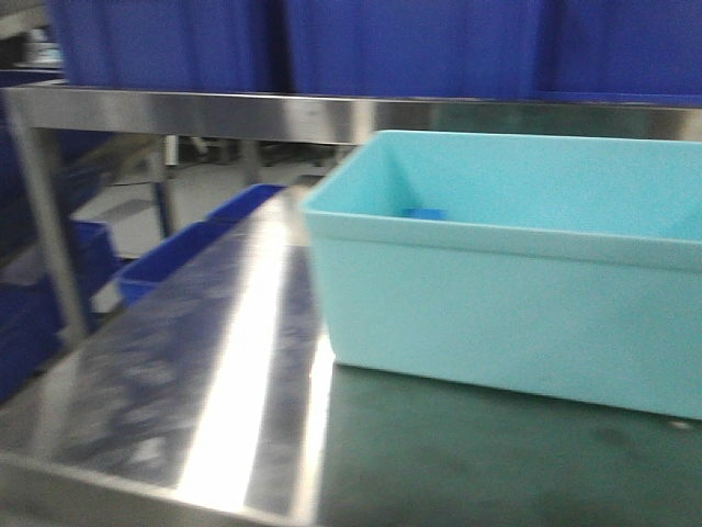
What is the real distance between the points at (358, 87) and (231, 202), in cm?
80.7
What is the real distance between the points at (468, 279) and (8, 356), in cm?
135.8
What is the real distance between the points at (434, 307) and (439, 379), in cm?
4.5
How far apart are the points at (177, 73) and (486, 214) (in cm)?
53.5
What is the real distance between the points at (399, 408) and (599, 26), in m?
0.67
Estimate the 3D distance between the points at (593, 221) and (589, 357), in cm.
22.9
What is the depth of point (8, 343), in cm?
125.1
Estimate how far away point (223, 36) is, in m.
0.75
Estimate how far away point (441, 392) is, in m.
0.31
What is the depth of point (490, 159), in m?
0.47
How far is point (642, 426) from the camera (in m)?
0.28
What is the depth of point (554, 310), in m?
0.27
